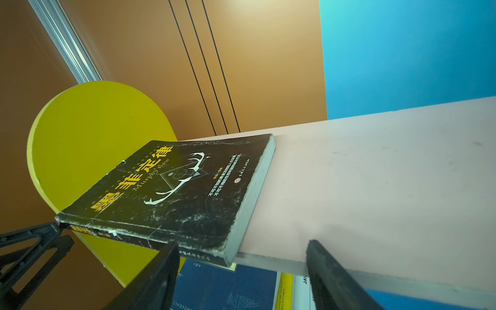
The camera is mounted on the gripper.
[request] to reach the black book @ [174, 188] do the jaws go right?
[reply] no
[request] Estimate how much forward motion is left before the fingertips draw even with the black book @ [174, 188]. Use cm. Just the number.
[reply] 7.0
